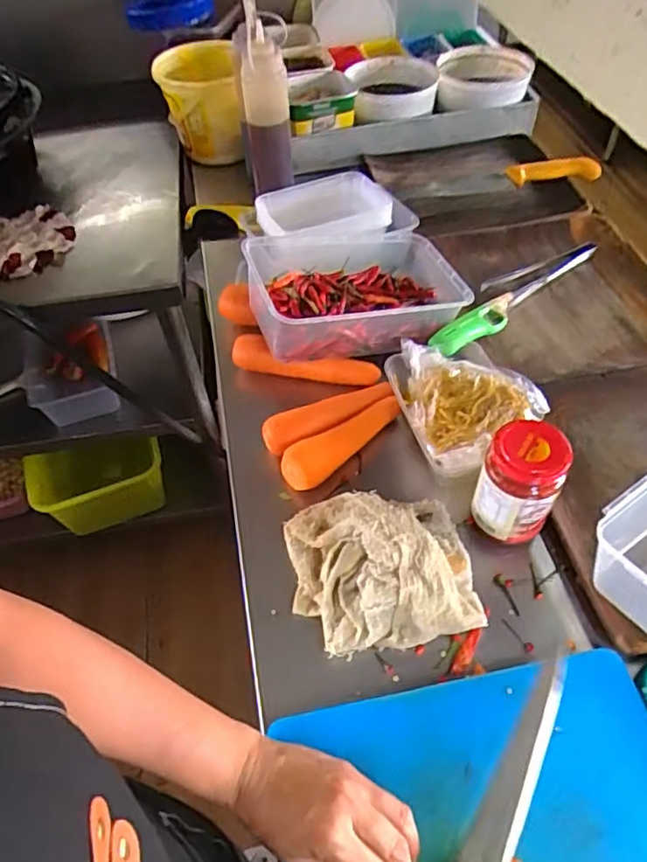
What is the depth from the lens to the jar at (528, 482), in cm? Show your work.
Edge pixels: (543, 421), (497, 541)
Real size across the line of sight ≈ 12.0 cm
Size in pixels = √((543 - 497)² + (541 - 421)²) = 129 px
Focal length ≈ 590 px
Depth = focal length · real size / size in pixels = 590 · 12.0 / 129 = 54.9 cm
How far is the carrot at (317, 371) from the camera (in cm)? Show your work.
Edge pixels: (231, 349), (381, 376)
Real size across the line of sight ≈ 18.6 cm
Size in pixels = √((381 - 231)² + (376 - 349)²) = 152 px
Depth = focal length · real size / size in pixels = 590 · 18.6 / 152 = 72.2 cm
